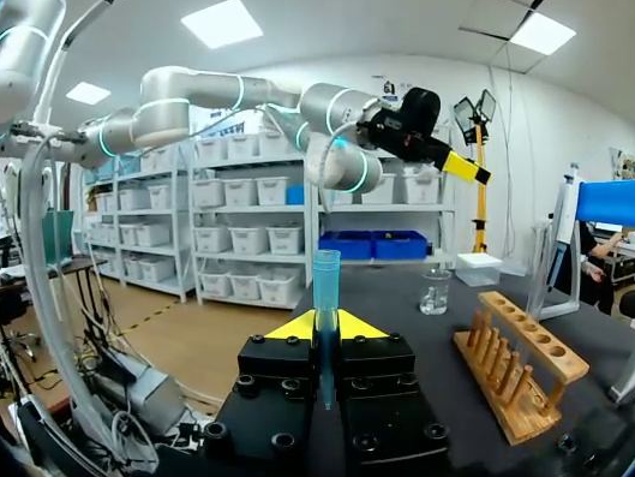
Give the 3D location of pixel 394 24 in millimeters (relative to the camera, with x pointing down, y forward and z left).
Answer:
(-1930, 1611, -683)

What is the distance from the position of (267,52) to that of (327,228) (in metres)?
2.04

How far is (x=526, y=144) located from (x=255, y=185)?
116.07 inches

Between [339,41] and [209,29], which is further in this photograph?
[339,41]

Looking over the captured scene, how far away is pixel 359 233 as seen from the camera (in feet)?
7.80

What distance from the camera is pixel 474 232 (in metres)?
2.23

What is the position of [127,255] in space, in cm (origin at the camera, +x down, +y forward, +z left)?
(27.1, 267.8, 252.4)

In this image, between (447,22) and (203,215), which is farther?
(203,215)

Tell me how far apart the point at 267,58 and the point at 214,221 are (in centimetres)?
195.3

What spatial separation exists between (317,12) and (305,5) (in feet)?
0.46

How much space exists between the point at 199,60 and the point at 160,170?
4.380ft

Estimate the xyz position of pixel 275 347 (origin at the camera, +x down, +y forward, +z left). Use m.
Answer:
(0.041, 0.088, 0.016)

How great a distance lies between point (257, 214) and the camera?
2.59 metres

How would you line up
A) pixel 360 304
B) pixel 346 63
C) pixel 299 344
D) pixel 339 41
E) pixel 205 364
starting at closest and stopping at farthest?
pixel 299 344 → pixel 360 304 → pixel 205 364 → pixel 339 41 → pixel 346 63

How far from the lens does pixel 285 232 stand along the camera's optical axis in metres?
2.10

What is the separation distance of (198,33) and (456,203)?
109.39 inches

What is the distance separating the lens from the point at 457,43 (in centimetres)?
169.5

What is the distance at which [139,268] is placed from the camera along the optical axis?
251.4 centimetres

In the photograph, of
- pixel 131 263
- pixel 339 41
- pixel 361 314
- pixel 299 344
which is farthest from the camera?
pixel 131 263

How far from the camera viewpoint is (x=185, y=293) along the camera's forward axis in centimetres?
254.1

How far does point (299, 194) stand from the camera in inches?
80.53

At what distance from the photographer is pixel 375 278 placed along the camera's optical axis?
0.75 metres

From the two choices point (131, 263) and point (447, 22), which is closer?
point (447, 22)
